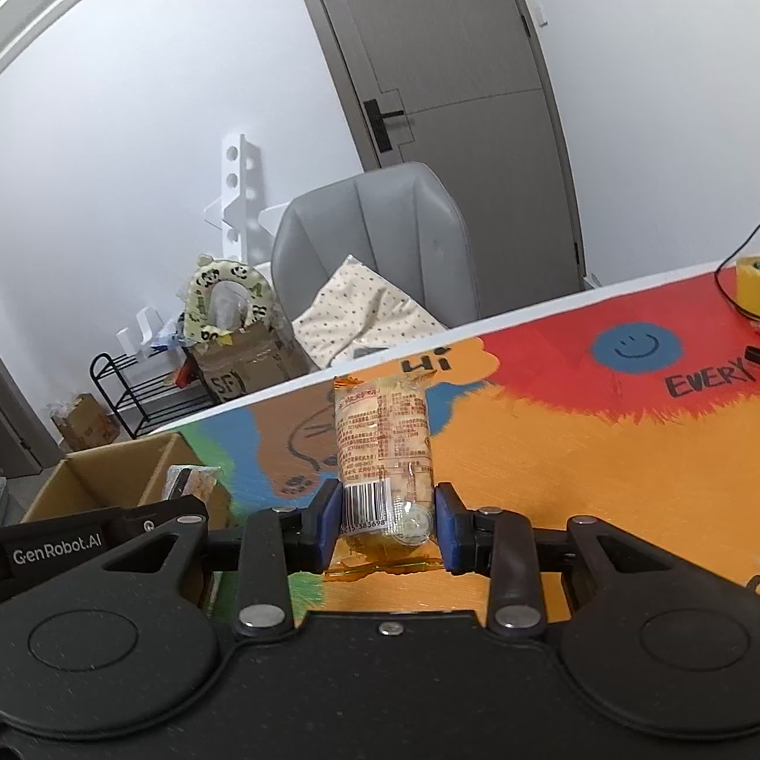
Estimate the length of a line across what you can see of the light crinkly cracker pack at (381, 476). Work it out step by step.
True size ≈ 3.1 cm
Edges: (339, 478), (432, 474)
Apparent size = sqrt((432 - 339)^2 + (478 - 474)^2) = 93 px
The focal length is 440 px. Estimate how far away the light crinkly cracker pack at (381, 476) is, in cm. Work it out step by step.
Depth = focal length * true size / apparent size = 440 * 3.1 / 93 = 14.7 cm
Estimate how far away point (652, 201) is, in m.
1.07
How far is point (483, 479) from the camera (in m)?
0.30
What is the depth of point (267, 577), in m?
0.07
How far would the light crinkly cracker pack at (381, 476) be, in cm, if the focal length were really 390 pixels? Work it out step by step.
Depth = focal length * true size / apparent size = 390 * 3.1 / 93 = 13.0 cm
